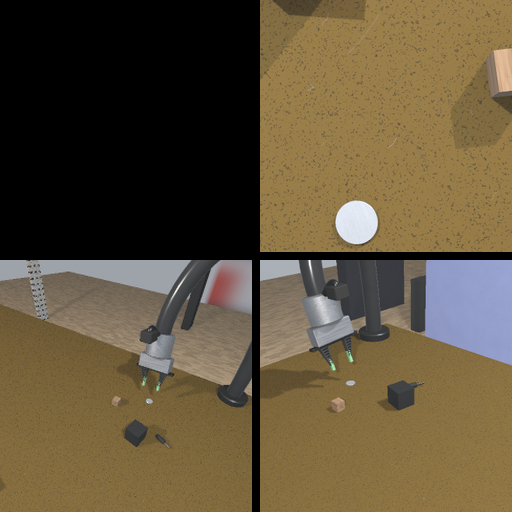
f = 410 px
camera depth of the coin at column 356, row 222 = 0.195 m
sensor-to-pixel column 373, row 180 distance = 0.198 m
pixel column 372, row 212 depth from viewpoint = 0.195 m
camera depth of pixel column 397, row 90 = 0.200 m
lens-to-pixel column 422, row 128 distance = 0.199 m
